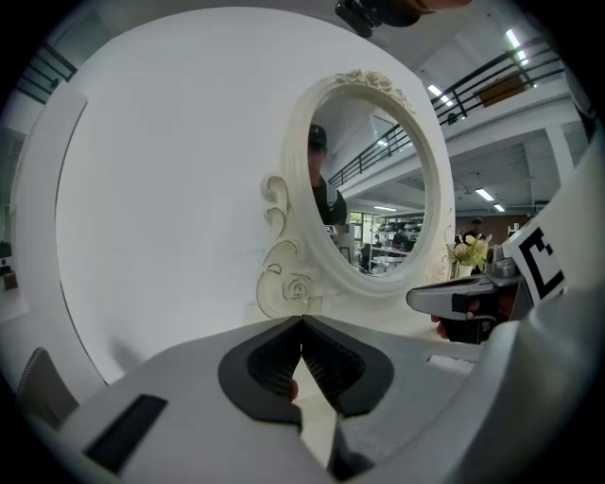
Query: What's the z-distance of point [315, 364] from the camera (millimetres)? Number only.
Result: 81
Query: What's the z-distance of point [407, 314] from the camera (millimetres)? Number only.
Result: 362
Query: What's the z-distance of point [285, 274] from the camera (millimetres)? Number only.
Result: 281
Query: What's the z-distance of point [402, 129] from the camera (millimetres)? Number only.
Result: 358
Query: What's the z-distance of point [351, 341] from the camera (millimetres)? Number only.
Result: 63
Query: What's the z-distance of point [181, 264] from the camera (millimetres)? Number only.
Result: 280
